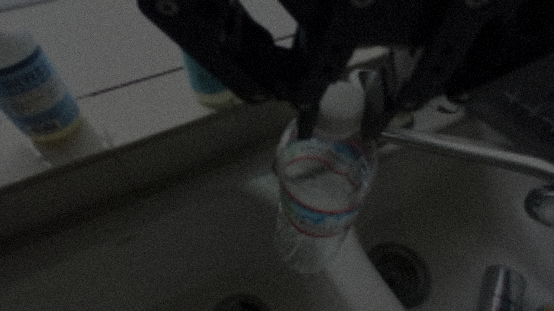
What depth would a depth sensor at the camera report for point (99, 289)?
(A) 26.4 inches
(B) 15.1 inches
(B) 15.1 inches
